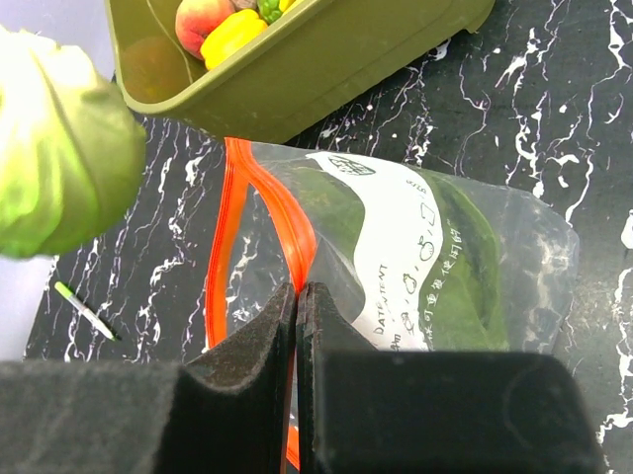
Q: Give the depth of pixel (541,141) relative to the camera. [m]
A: About 0.377 m.
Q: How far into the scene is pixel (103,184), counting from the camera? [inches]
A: 7.6 in.
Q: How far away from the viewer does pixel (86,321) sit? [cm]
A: Close to 62.5 cm.
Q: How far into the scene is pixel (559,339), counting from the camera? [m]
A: About 0.335 m.
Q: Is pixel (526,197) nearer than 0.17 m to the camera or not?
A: Nope.
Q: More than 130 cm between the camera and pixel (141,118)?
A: Nope.
